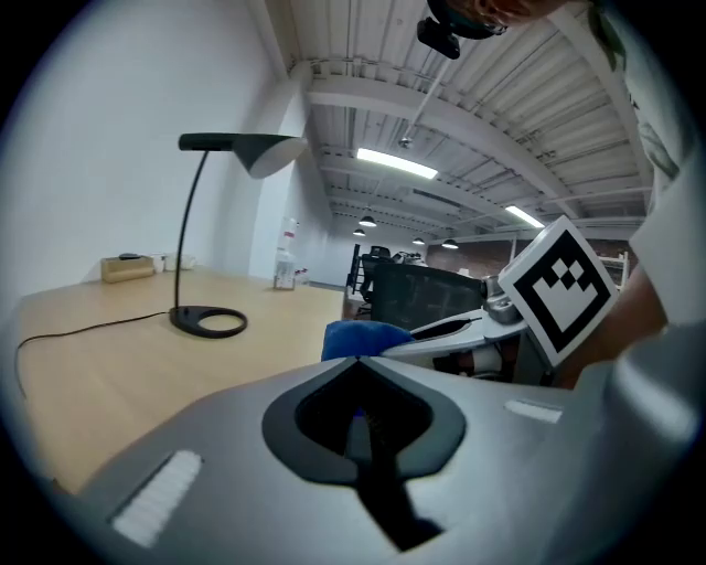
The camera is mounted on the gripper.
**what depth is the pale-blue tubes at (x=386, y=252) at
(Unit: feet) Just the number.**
can't see any pale-blue tubes

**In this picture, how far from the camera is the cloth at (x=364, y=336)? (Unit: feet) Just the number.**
0.5

